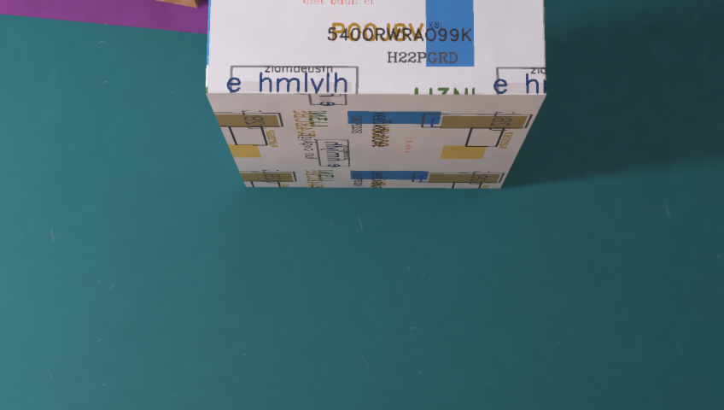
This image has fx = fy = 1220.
Need the farther of the box near <376, 90> and pixel <396, 156> from the camera.
=> pixel <396, 156>
Need the farther of pixel <82, 397> and pixel <433, 59> from the camera.
=> pixel <82, 397>
Need the farther of pixel <403, 190> and pixel <249, 36> from the camera.
=> pixel <403, 190>
Pixel <450, 31>: less than 40 inches from camera? True or false?
=> true
Estimate depth: pixel <307, 80>. I need it in inches.
=> 24.6
